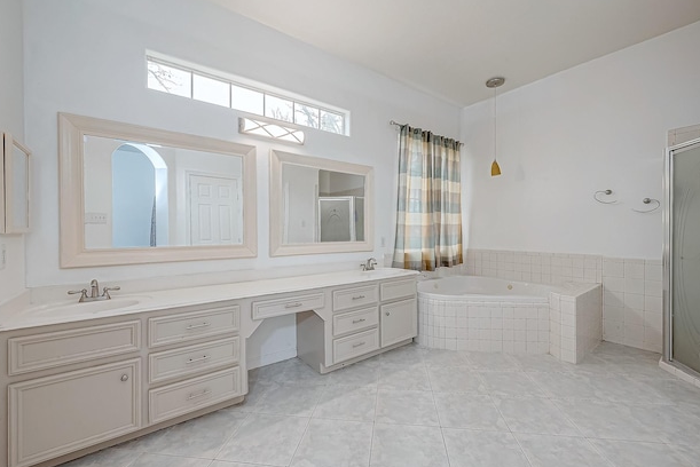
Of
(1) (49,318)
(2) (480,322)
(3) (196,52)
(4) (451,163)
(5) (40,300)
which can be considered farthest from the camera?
(4) (451,163)

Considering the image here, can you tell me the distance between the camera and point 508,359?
272 centimetres

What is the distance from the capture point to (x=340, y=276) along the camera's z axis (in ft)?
9.16

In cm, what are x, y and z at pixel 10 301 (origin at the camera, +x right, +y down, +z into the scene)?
(-163, 33, 148)

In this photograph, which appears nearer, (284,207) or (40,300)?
(40,300)

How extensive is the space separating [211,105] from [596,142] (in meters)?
3.68

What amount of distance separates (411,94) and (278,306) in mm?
2901

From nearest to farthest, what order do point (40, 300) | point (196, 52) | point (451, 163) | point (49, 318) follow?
point (49, 318), point (40, 300), point (196, 52), point (451, 163)

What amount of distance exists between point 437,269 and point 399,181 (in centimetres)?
129

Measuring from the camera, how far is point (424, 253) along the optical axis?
361cm

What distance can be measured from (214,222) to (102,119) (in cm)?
91

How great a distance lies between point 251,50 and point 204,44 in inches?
14.2

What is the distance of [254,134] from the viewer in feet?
8.25

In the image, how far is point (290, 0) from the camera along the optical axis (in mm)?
2249

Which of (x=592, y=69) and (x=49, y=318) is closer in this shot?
(x=49, y=318)

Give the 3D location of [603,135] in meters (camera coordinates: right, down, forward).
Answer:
(2.56, -0.99, 3.13)

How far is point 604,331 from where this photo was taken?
3148 mm

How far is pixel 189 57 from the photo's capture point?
7.31 feet

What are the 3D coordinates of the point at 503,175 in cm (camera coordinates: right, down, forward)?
(194, -73, 390)

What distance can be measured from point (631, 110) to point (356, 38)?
8.86ft

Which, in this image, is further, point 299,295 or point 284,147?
point 284,147

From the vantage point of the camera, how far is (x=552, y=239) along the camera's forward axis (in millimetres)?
3499

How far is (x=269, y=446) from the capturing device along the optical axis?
1.64m
